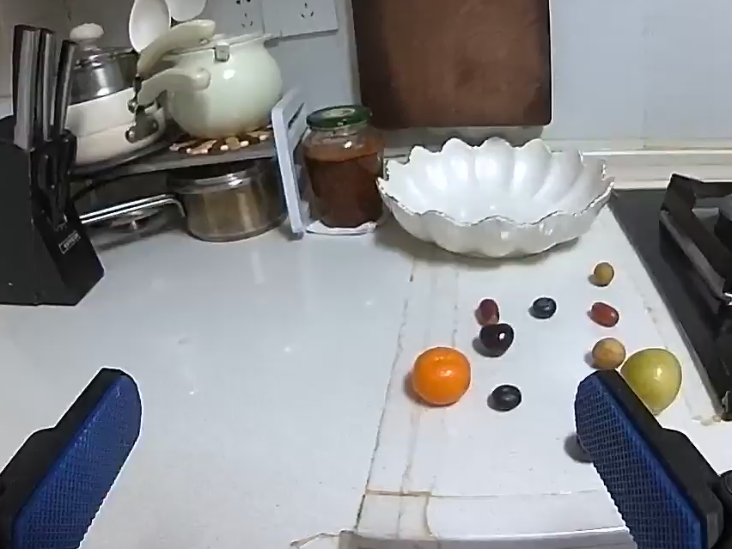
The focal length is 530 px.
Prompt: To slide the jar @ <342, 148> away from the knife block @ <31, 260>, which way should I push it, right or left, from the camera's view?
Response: Right.

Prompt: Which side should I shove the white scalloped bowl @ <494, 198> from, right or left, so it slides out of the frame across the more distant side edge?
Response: Right.

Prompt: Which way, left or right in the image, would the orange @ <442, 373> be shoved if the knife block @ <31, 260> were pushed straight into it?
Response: Right.

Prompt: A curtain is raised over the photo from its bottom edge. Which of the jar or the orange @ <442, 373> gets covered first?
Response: The orange.

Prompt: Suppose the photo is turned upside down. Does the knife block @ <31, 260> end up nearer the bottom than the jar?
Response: No.

